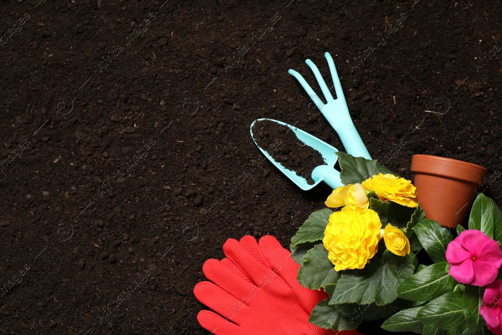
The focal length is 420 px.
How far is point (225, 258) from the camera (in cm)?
72.1
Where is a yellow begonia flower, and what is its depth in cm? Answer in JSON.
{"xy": [352, 237], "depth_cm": 50.2}
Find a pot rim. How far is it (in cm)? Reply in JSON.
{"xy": [448, 169], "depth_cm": 58.6}
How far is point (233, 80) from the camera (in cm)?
75.1
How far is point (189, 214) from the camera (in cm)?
73.6
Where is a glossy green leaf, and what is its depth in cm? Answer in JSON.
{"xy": [374, 280], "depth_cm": 53.7}
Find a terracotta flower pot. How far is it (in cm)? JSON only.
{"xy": [445, 186], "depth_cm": 59.3}
